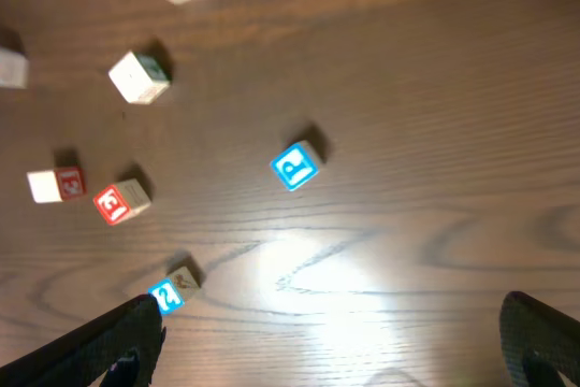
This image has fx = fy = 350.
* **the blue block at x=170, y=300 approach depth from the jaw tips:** 18.6 cm.
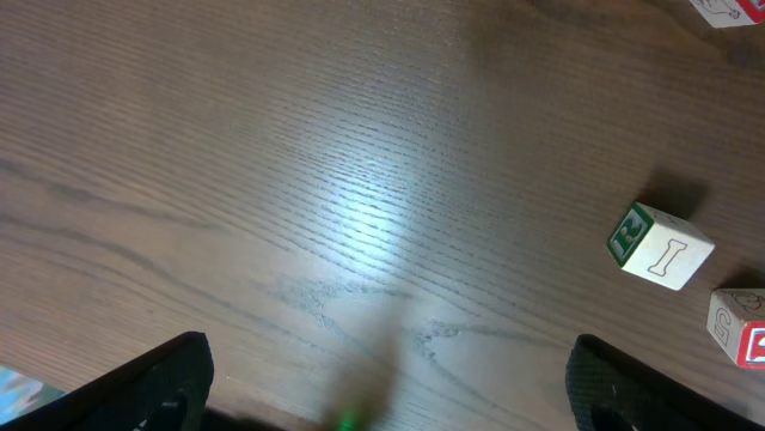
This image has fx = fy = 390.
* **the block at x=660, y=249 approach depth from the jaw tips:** 9.2 cm.
